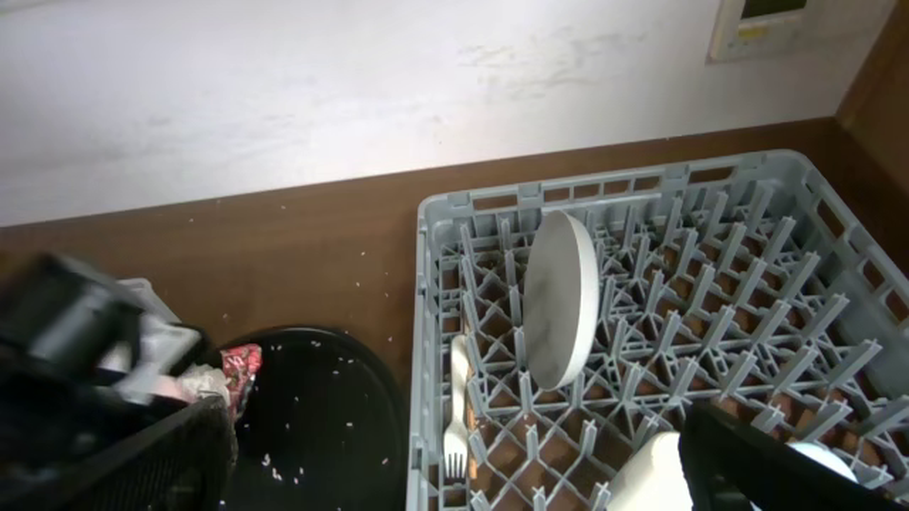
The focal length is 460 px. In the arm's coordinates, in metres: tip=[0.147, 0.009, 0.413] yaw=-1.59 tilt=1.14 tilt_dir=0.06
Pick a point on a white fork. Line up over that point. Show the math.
White fork: pixel (456, 432)
Going straight down, the gripper lands: below the picture
Offset right in the picture ≈ -0.062 m
Offset up in the picture ≈ 0.141 m
Picture right, in the arm's axes = (cos(yaw), sin(yaw)) = (cos(-1.59), sin(-1.59)) = (-0.019, -1.000)
Picture up, in the arm's axes = (-sin(yaw), cos(yaw)) = (1.000, -0.019)
Move = offset right * picture right + offset up * picture up = -0.062 * (-0.019, -1.000) + 0.141 * (1.000, -0.019) = (0.142, 0.059) m
New position = tip + move = (0.147, 0.009) + (0.142, 0.059) = (0.289, 0.068) m
Distance to move = sqrt(0.142^2 + 0.059^2) = 0.154 m
Already lined up (within 0.02 m)? 0.154 >= 0.02, so no
